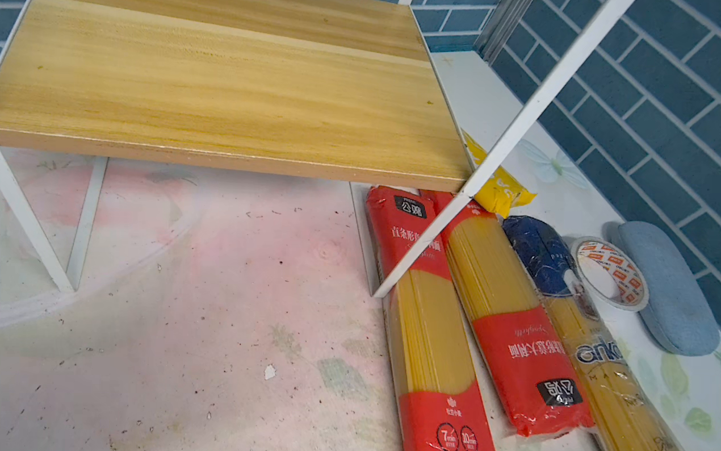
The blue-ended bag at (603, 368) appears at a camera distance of 40 cm.
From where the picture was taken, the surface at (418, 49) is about 34 cm away.
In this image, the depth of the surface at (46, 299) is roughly 27 cm.
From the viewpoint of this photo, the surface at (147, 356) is 28 cm away.
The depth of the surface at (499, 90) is 70 cm.
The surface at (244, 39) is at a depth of 27 cm.
